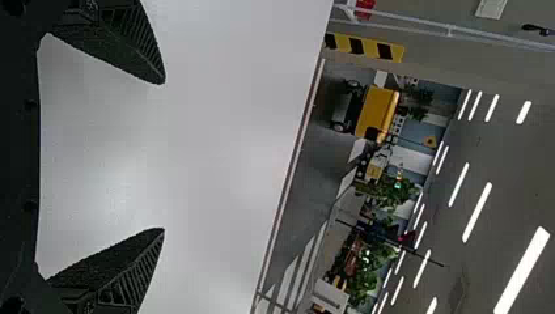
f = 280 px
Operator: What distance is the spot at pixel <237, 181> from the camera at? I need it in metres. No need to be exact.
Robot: 0.38m
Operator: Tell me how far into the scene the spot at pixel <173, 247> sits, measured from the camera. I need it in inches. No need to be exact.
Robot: 12in
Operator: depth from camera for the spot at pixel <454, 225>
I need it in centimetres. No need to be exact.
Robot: 640cm
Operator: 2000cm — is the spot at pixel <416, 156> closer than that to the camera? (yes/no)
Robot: Yes
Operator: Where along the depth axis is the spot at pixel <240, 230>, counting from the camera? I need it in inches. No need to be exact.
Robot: 17in
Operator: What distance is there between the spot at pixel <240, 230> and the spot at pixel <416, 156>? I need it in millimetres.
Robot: 11154mm
